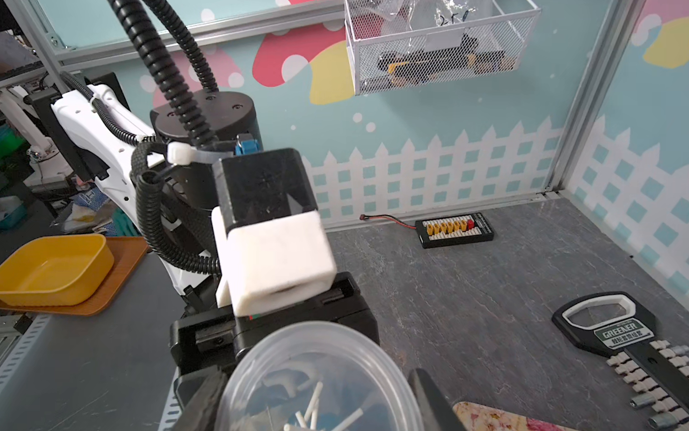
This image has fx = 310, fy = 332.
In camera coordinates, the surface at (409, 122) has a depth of 27.8 inches.
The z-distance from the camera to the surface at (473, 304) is 22.5 inches.
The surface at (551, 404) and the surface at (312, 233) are 20.2 inches apart.
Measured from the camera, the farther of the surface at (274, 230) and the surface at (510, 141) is the surface at (510, 141).
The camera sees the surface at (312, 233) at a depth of 3.8 inches.
